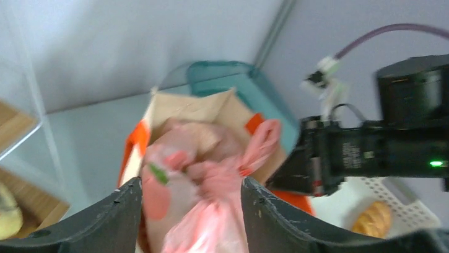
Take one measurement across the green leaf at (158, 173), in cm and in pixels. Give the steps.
Physical size ≈ 3.4 cm
Endpoints: (152, 163), (166, 184)
Size in the image = √((166 - 152)² + (184 - 163)²) = 25 px
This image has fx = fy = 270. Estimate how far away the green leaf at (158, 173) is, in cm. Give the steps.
Depth = focal length × physical size / size in the image = 270 × 3.4 / 25 = 36.7 cm
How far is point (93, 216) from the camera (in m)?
0.09
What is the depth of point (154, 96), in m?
0.38
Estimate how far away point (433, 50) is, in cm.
54.3
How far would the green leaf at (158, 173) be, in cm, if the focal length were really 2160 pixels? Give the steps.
Depth = focal length × physical size / size in the image = 2160 × 3.4 / 25 = 293.8 cm
